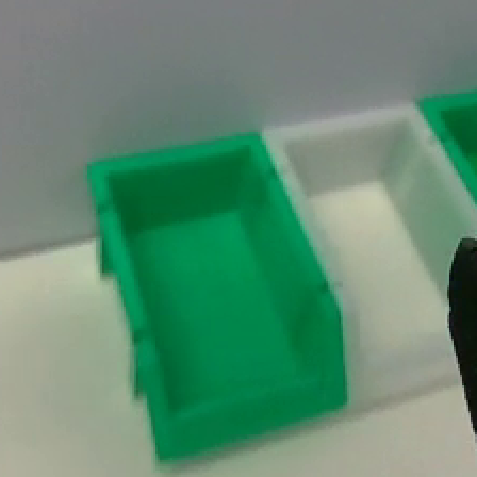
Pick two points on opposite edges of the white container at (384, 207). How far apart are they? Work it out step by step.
Physical size ≈ 19.0 cm
Opposite edges: (358, 114), (443, 385)
Size in pixels = sqrt((443 - 358)^2 + (385 - 114)^2) = 284 px
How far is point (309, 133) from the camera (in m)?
0.58
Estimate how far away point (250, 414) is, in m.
0.49
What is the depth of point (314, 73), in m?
0.55
